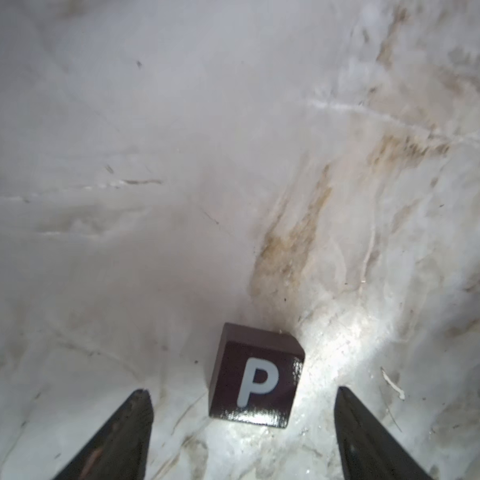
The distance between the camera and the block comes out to 3.8 inches.
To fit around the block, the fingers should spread 1.2 inches.
